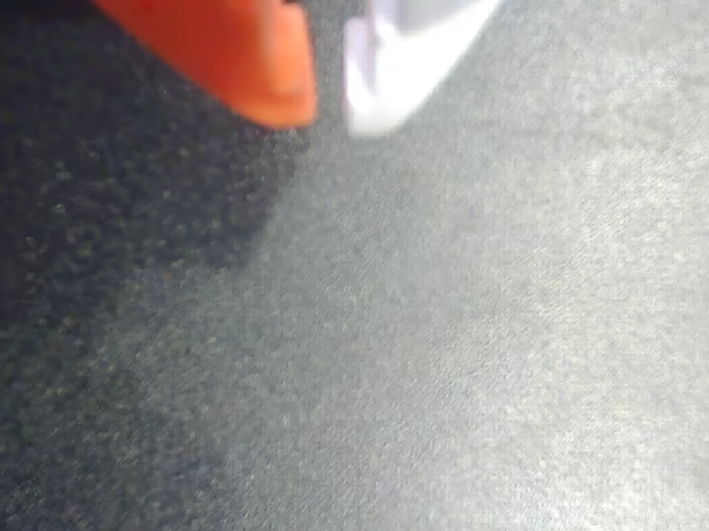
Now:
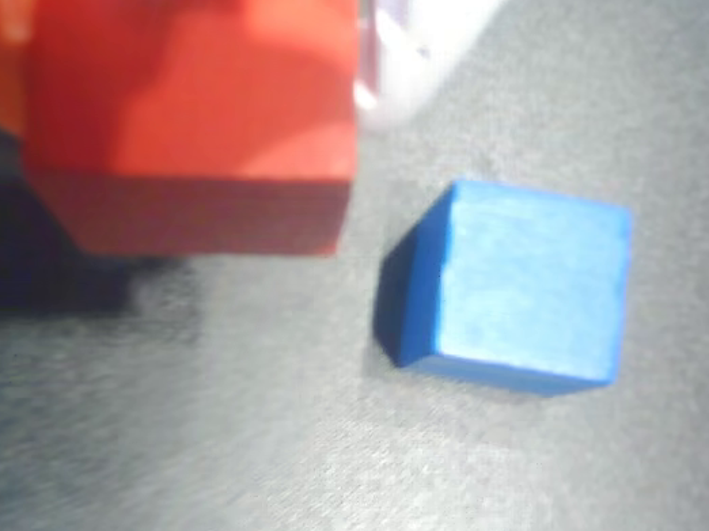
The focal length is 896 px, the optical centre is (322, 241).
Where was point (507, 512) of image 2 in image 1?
out of view
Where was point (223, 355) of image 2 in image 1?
out of view
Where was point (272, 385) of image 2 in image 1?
out of view
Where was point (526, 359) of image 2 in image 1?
out of view
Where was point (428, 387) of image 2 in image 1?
out of view
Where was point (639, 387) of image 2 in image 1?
out of view
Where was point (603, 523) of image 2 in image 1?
out of view
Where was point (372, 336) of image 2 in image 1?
out of view
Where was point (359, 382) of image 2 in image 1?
out of view
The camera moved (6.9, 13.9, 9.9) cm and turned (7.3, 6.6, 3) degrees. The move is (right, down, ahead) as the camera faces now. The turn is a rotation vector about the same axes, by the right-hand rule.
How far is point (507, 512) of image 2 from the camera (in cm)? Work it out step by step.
Same point in image 1: out of view, so can't triangulate
Estimated depth ≈ 14.2 cm
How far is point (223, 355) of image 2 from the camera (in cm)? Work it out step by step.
Same point in image 1: out of view, so can't triangulate
Estimated depth ≈ 14.6 cm
